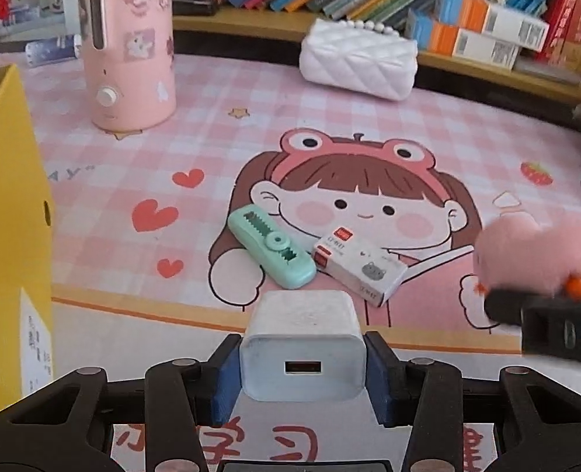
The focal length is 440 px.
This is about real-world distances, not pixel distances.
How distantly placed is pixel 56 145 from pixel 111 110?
0.063 m

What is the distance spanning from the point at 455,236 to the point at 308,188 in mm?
120

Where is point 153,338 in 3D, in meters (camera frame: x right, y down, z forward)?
(-0.078, 0.058, 0.234)

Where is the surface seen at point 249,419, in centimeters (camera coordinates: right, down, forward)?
(-2.1, 9.2, 20.7)

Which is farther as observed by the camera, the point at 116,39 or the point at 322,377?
the point at 116,39

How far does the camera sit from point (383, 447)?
200 millimetres

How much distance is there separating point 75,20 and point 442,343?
579mm

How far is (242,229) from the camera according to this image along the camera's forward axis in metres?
0.283

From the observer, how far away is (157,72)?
35.2 cm

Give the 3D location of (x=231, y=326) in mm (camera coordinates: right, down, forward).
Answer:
(-34, 52, 246)

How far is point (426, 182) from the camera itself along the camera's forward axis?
36.2 cm

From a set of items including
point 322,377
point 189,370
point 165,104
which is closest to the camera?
point 189,370

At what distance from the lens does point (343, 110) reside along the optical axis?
436 mm

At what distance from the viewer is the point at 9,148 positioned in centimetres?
19.6

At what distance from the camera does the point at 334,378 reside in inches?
5.00

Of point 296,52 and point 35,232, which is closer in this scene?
point 35,232

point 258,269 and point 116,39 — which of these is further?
point 116,39

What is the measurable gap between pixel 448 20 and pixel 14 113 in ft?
1.580

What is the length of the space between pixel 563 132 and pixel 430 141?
0.234 m

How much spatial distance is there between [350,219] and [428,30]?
0.321m

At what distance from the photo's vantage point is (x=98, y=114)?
0.364 meters

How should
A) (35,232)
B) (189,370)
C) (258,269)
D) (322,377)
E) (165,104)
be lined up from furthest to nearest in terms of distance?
1. (165,104)
2. (258,269)
3. (35,232)
4. (322,377)
5. (189,370)

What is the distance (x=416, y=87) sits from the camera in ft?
1.695
